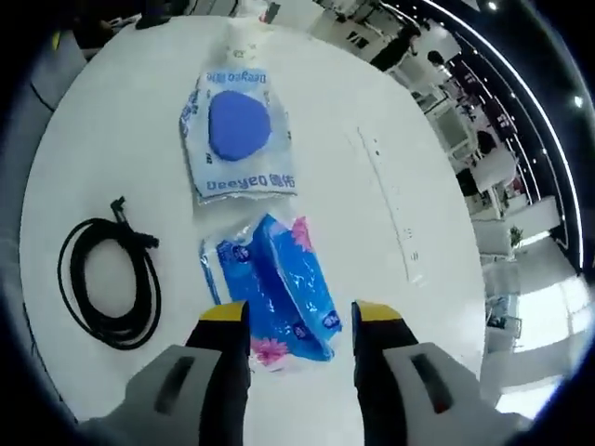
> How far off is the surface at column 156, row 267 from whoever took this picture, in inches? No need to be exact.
5 in
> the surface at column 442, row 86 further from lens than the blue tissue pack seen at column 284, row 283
yes
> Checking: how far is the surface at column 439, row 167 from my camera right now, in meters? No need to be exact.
0.52 m
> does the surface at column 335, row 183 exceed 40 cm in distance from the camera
no
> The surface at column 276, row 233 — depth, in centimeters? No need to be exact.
15 cm
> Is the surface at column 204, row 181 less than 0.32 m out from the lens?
yes
